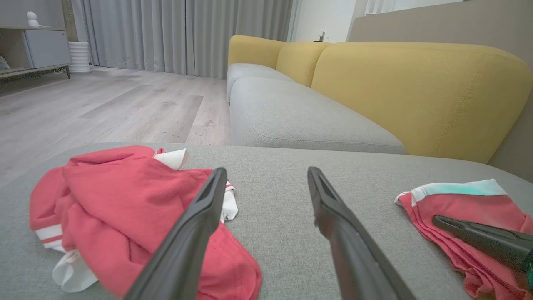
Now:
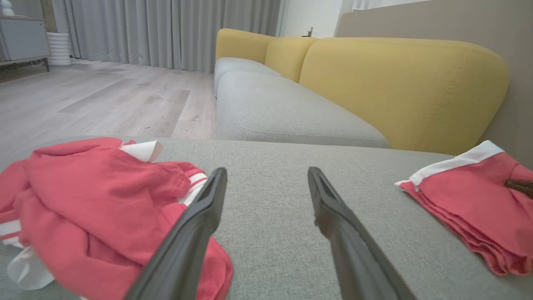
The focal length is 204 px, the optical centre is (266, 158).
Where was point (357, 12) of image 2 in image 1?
[370, 16]
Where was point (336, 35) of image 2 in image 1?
[349, 39]
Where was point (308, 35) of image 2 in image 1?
[320, 40]
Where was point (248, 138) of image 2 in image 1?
[263, 144]
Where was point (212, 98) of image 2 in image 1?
[225, 104]
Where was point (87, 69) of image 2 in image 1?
[106, 76]
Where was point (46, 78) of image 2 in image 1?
[67, 85]
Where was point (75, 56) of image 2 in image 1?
[94, 63]
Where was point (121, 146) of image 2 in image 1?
[155, 155]
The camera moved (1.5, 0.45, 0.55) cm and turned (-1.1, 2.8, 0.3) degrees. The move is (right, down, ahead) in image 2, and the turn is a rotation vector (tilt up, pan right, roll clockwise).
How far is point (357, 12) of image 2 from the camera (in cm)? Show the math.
Same point in image 1: (370, 16)
Lens distortion: small
Corrected for the turn = (370, 16) rotated by (1.1, -2.8, -0.3) degrees = (358, 13)
Shift in x = 358 − 357 = 1 px, too small to triangulate
Depth ≈ 142.2 cm
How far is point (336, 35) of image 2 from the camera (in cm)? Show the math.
Same point in image 1: (349, 39)
Lens distortion: small
Corrected for the turn = (349, 39) rotated by (1.1, -2.8, -0.3) degrees = (338, 36)
Shift in x = 338 − 336 = 2 px, too small to triangulate
Depth ≈ 167.0 cm
